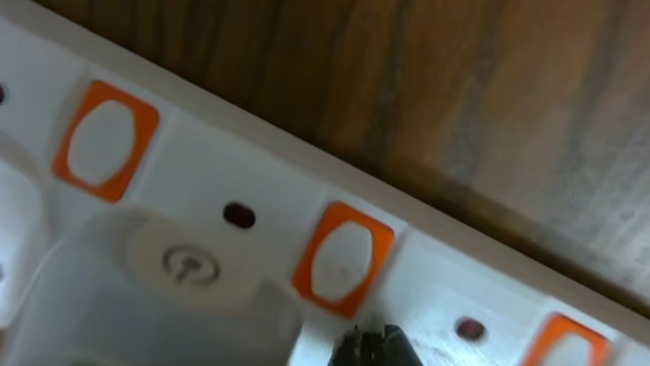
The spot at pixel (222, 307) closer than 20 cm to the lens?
yes
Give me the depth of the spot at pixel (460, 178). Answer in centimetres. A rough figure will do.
11 cm
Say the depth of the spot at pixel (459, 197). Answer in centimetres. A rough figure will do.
11 cm
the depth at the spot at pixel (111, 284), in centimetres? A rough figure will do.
7 cm
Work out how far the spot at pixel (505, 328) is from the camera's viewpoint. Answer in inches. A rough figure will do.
4 in
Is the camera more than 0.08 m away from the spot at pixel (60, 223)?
yes
